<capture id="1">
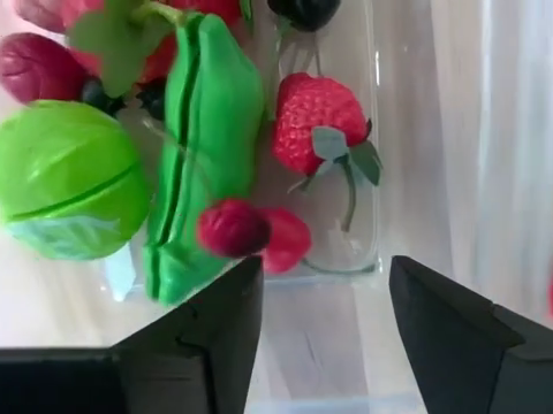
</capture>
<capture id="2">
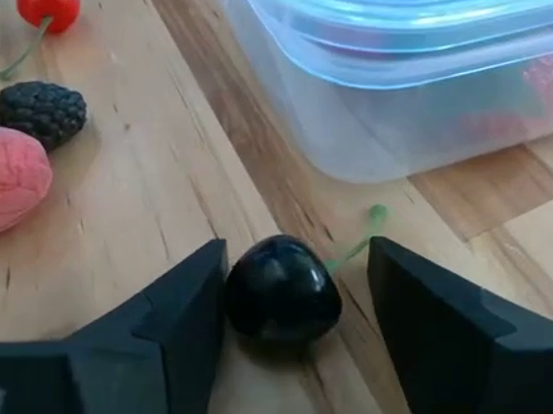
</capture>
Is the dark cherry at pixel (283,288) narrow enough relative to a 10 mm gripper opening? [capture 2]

nope

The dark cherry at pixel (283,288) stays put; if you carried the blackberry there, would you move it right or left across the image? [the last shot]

right

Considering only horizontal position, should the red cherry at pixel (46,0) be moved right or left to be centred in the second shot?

right

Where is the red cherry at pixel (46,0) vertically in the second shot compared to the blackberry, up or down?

up

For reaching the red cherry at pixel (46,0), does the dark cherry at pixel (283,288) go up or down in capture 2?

up

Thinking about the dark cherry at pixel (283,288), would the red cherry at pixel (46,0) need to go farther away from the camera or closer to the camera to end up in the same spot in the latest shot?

closer

